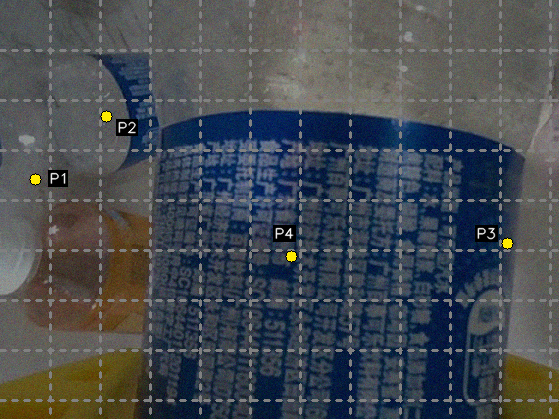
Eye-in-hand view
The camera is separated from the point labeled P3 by 7 cm.
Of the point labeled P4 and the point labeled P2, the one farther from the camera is the point labeled P2.
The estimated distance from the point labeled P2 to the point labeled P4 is 18 cm.
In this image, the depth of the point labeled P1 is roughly 21 cm.
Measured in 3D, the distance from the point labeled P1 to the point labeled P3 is 20 cm.
